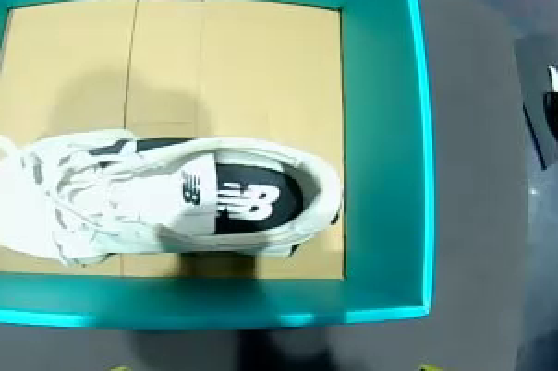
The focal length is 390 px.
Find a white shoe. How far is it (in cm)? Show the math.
Pixel: (159, 198)
Endpoints: (157, 144), (162, 253)
Apparent size = √((162 − 157)² + (253 − 144)²) = 109 px
Physical size ≈ 7.1 cm
Depth = focal length × physical size / apparent size = 390 × 7.1 / 109 = 25.4 cm
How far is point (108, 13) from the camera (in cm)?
31.5
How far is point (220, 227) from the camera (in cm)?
30.3
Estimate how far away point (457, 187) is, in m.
0.411
